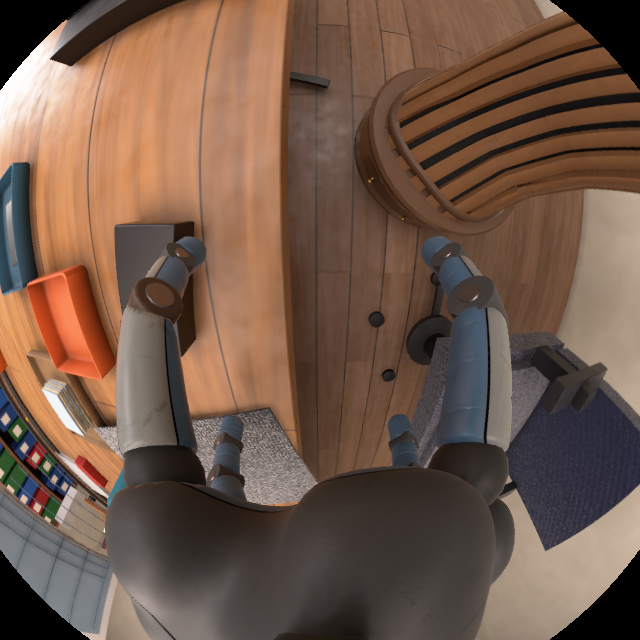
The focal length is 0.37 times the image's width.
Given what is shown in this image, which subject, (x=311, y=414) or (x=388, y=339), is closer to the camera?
(x=388, y=339)

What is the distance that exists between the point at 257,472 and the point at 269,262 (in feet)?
0.99

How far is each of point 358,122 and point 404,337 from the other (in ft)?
3.19

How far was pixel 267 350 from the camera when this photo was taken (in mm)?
210

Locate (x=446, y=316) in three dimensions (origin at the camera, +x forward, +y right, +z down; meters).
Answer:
(1.050, 0.620, -0.017)

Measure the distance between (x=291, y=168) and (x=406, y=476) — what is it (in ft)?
3.13

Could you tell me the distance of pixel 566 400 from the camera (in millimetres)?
275

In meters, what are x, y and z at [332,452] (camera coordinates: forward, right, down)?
(1.479, 0.087, 0.925)

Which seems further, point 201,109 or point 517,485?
point 517,485

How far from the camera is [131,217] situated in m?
0.15

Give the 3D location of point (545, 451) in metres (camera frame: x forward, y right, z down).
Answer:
(0.428, 0.726, 0.423)

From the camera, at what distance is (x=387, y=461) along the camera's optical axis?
157.9 cm

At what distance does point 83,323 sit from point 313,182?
2.790ft

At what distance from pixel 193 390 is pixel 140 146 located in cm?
25.2

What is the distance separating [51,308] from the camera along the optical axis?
6.87 inches

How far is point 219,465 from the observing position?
0.13 m

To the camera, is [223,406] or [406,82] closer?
[223,406]

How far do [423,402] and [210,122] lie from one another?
711 mm

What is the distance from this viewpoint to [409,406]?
1304mm

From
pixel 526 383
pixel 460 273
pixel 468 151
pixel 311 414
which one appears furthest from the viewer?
pixel 311 414

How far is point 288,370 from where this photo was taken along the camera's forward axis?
22.0 cm

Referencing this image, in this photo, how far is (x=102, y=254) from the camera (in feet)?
0.53

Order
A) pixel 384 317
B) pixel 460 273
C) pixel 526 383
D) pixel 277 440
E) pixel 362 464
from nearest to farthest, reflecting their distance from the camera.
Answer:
1. pixel 460 273
2. pixel 277 440
3. pixel 526 383
4. pixel 384 317
5. pixel 362 464
